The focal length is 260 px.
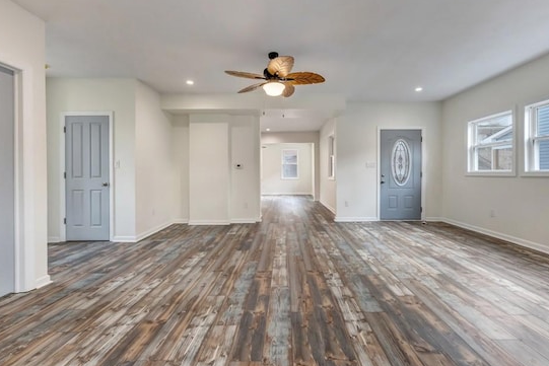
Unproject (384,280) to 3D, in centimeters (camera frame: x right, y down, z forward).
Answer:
(117, 103, 276)

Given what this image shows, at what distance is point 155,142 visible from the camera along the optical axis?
507cm

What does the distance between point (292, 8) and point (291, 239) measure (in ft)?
11.0

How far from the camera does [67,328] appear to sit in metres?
1.99

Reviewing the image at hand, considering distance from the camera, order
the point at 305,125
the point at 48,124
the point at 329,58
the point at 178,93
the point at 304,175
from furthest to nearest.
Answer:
the point at 304,175 > the point at 305,125 > the point at 178,93 > the point at 48,124 > the point at 329,58

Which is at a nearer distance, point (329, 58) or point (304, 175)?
point (329, 58)

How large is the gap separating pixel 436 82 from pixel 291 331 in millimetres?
4787

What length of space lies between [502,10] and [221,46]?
118 inches

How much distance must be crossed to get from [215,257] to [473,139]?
5366 millimetres

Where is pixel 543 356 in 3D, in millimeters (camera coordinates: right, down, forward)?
(1690, 1085, 1626)

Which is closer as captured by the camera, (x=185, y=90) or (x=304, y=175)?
(x=185, y=90)

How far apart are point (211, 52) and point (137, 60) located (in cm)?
116

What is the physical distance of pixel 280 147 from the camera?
40.9 feet

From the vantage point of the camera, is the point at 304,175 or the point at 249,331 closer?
the point at 249,331

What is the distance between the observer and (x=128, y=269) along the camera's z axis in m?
3.20

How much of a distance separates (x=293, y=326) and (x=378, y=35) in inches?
124

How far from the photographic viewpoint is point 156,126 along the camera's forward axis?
508cm

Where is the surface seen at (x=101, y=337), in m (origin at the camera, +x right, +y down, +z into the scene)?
(-1.21, 1.08, 1.89)

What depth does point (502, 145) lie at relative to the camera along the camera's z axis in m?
4.32

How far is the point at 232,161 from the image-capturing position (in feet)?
19.6

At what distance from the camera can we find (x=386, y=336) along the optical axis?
1836 mm

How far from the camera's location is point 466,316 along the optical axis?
207 cm

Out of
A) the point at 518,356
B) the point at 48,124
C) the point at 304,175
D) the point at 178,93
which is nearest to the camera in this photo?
the point at 518,356
